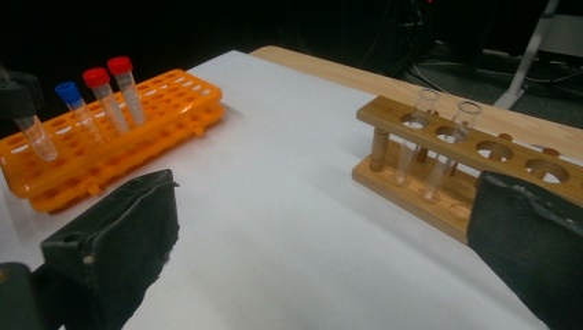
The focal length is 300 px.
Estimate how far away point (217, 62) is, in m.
0.586
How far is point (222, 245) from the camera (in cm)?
27.0
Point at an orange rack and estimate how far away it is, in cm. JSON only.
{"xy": [180, 99], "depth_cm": 38.6}
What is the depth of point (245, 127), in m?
0.409
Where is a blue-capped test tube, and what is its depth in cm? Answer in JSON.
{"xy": [68, 91], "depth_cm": 27.7}
